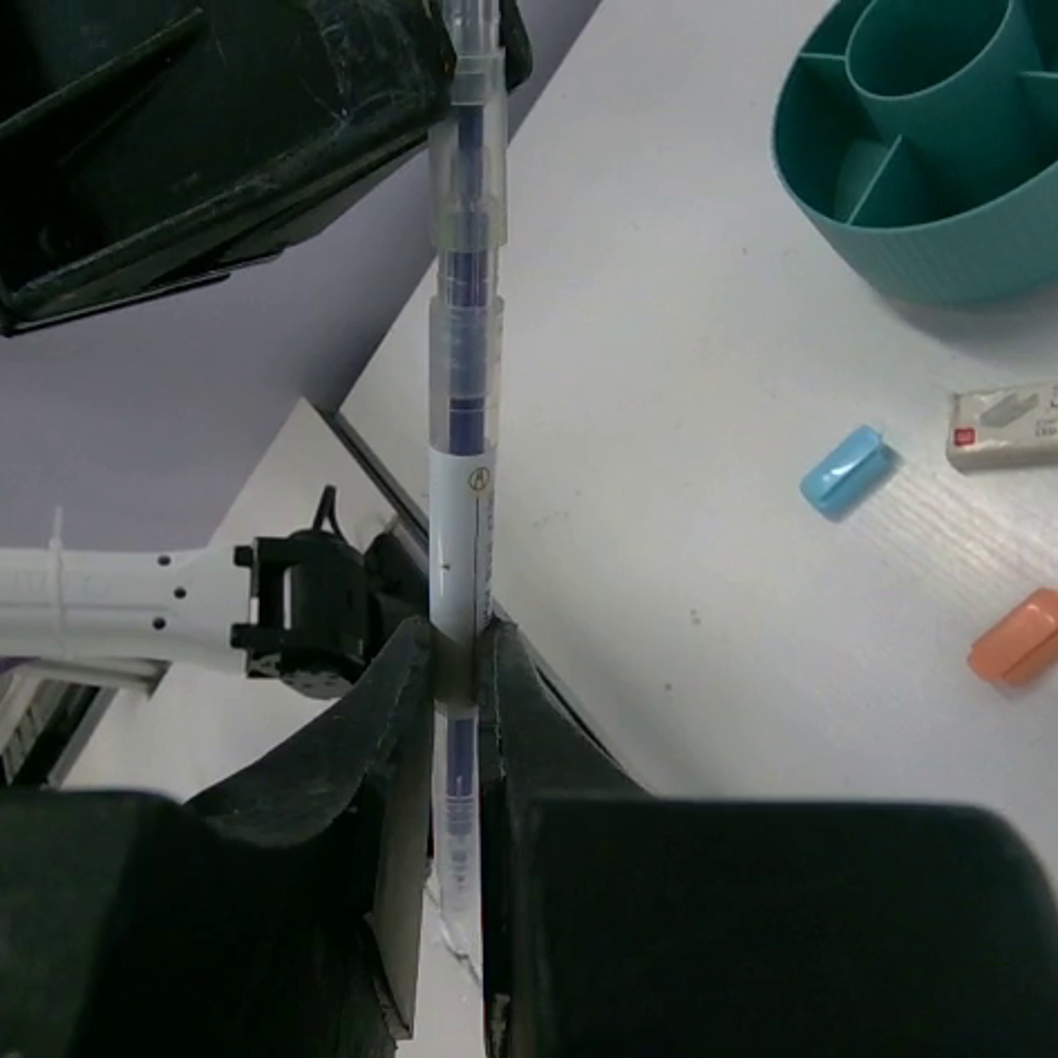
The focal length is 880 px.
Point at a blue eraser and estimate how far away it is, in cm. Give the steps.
Pixel: (860, 459)
Edges: (812, 506), (882, 443)
Size in the image = sqrt((882 - 812)**2 + (506 - 443)**2) = 94 px
Actual size ~ 4.4 cm
Distance = focal length * actual size / size in the image = 880 * 4.4 / 94 = 41.2 cm
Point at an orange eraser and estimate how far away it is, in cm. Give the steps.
Pixel: (1043, 627)
Edges: (1008, 616), (1048, 667)
Size in the image = sqrt((1048 - 1008)**2 + (667 - 616)**2) = 65 px
Actual size ~ 2.5 cm
Distance = focal length * actual size / size in the image = 880 * 2.5 / 65 = 33.8 cm
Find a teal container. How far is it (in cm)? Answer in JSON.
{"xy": [969, 146], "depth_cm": 35.6}
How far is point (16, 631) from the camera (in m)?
0.446
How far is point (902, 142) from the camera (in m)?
0.361
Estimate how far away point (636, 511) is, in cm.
51.8
